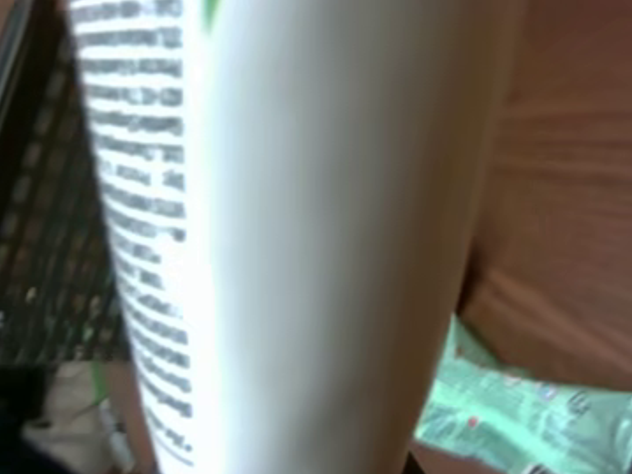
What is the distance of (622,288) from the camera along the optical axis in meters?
0.321

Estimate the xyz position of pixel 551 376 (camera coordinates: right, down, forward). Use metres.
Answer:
(0.136, 0.080, 0.339)

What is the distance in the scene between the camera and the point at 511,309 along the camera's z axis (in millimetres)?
369

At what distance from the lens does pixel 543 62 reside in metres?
0.397

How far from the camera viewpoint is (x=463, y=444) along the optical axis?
357 mm

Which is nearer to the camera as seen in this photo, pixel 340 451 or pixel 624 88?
pixel 340 451

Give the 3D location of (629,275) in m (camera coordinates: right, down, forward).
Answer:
(0.171, 0.021, 0.320)

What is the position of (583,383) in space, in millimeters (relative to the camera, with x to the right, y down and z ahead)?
(147, 80, 325)

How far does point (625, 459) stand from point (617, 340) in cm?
6.0

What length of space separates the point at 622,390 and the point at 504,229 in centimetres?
12.1

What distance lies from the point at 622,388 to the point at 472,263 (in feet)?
0.400

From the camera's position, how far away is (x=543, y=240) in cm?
36.5

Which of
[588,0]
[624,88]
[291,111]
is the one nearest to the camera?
[291,111]

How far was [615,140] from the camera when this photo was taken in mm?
345

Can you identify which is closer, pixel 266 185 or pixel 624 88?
pixel 266 185

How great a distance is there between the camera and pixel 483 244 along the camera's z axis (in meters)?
0.397

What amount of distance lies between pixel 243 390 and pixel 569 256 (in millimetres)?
332

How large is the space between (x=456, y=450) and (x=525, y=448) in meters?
0.056

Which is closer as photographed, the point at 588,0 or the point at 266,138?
the point at 266,138

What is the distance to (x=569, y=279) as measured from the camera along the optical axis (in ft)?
1.135

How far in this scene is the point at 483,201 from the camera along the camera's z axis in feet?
1.333

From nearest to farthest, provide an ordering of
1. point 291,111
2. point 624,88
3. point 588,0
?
1. point 291,111
2. point 624,88
3. point 588,0
